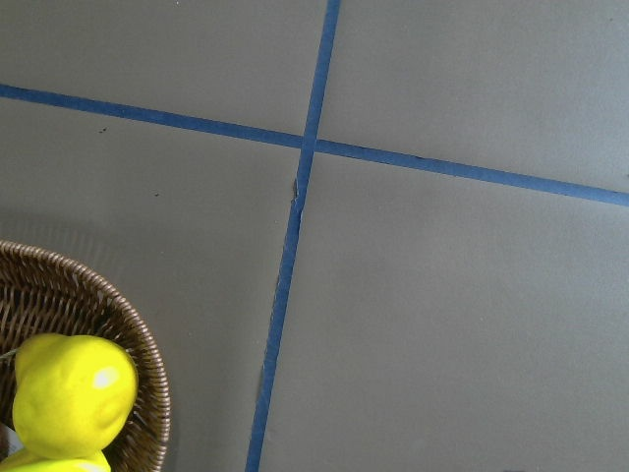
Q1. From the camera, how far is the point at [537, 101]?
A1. 36.1 cm.

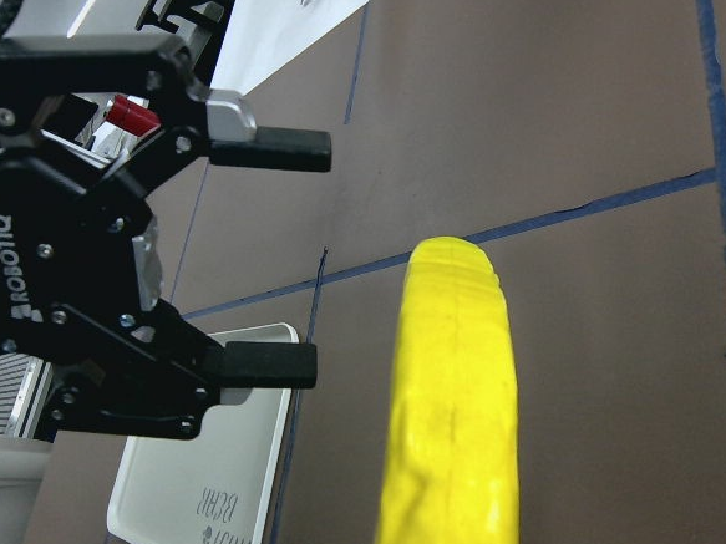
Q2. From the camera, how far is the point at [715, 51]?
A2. 37.0 cm.

